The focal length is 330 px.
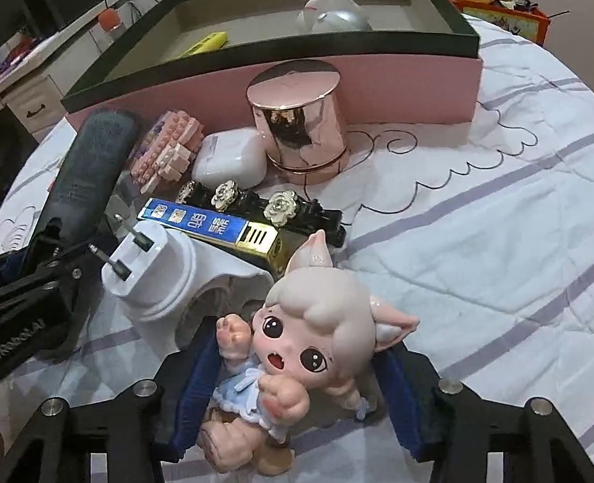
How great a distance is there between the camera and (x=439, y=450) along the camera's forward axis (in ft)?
0.198

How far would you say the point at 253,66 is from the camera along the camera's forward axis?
0.161 meters

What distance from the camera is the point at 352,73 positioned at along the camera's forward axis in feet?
0.524

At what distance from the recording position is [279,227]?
139 millimetres

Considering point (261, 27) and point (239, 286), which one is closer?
point (239, 286)

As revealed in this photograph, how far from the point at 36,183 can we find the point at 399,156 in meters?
0.302

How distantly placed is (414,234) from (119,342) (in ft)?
0.487

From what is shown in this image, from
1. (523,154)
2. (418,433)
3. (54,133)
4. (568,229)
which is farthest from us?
(54,133)

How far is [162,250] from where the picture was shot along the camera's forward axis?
101 mm

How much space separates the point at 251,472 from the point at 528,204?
0.572 ft

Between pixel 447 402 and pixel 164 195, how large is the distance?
16.7 cm

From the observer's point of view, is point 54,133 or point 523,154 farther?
point 54,133

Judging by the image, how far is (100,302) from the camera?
0.153 meters

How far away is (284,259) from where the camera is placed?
14.8 cm

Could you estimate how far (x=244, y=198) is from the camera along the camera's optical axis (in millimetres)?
146

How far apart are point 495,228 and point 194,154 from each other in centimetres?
15.9

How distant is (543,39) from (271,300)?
1114 millimetres

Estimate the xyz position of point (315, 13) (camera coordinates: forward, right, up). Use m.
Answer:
(0.195, 0.013, 0.163)

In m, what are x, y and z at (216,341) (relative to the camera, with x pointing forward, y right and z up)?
(0.099, -0.025, -0.031)

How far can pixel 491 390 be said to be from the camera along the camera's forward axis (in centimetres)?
9.9

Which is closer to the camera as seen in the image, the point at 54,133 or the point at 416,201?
the point at 416,201

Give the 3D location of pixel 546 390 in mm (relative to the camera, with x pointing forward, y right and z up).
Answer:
(92, 98, -58)

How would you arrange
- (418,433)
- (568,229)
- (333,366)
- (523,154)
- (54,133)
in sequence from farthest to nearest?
(54,133), (523,154), (568,229), (333,366), (418,433)
